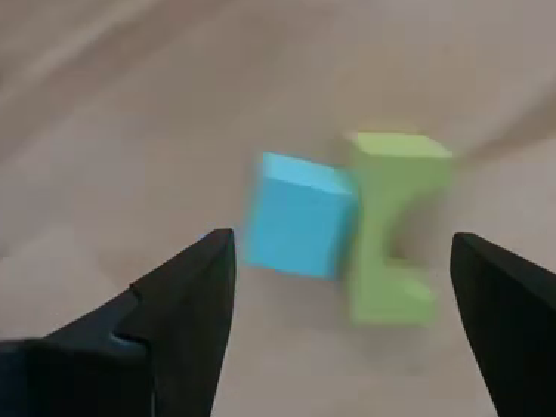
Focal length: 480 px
- To grasp the block at (305, 195), what opening width is needed?
- 1.3 inches
- Report the depth value at the block at (305, 195).
- 6.0 inches
